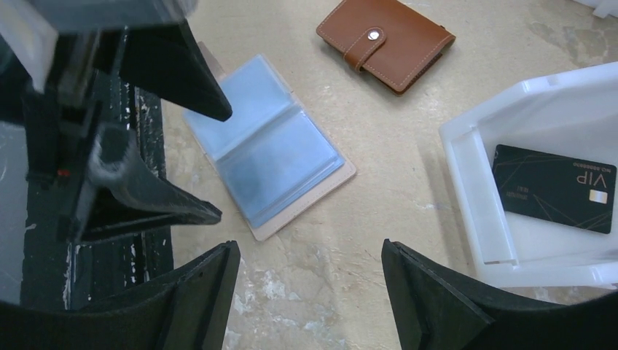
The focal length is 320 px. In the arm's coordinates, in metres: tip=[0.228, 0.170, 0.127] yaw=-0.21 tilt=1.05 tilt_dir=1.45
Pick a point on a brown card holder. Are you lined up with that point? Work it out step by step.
Brown card holder: pixel (391, 43)
Spot straight below the gripper: (334, 243)
Offset right in the image ≈ 0.055 m
Offset up in the image ≈ 0.173 m
Image right, in the arm's axes = (cos(yaw), sin(yaw)) = (cos(-0.21), sin(-0.21)) = (0.978, -0.208)
Image up, in the arm's axes = (-sin(yaw), cos(yaw)) = (0.208, 0.978)
Move = offset right × image right + offset up × image up = 0.055 × (0.978, -0.208) + 0.173 × (0.208, 0.978) = (0.090, 0.158) m
Goal = tip + move = (0.228, 0.170) + (0.090, 0.158) = (0.318, 0.328) m
Distance to move = √(0.090² + 0.158²) = 0.182 m
Lined up (within 0.02 m)? 0.182 ≥ 0.02, so no
